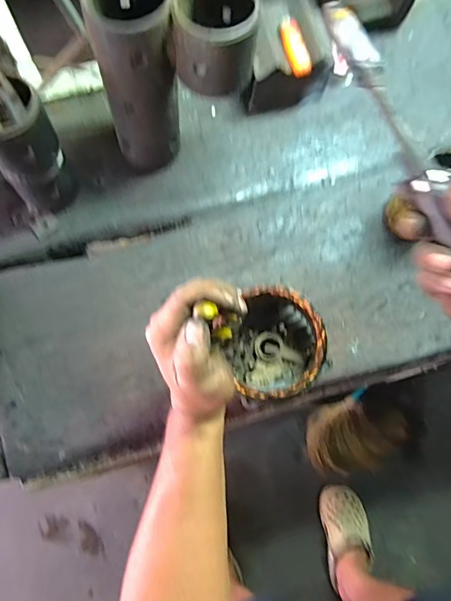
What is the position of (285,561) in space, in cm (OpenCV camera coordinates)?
(17.6, 77.2, 121.4)

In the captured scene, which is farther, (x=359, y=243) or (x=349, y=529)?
(x=349, y=529)

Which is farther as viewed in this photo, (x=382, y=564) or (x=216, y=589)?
(x=382, y=564)

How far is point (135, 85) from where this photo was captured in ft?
1.542

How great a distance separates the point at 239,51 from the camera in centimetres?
44.1

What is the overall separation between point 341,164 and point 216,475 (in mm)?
494

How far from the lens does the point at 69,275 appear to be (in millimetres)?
586

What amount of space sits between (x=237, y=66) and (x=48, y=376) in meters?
0.440

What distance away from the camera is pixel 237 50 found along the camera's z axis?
439mm

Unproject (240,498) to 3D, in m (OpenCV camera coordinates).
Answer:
(0.045, 0.605, 1.254)

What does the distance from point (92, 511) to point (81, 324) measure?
90.9cm

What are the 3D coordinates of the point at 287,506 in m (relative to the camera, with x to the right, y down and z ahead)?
(0.189, 0.635, 1.271)

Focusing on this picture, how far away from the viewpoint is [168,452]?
0.387 metres

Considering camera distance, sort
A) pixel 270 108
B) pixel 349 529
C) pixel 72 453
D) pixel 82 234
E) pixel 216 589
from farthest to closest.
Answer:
pixel 349 529 > pixel 270 108 > pixel 82 234 > pixel 72 453 > pixel 216 589

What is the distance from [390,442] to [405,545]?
0.963 feet

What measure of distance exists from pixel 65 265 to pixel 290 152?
37.6cm

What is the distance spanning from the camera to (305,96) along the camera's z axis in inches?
26.37

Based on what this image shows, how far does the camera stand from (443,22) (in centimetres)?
73.2

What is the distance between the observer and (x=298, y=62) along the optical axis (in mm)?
591

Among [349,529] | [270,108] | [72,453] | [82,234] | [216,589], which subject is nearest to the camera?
[216,589]

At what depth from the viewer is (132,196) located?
609 millimetres

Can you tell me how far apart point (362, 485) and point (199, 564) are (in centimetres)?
110.0

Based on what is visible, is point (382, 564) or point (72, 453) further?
point (382, 564)
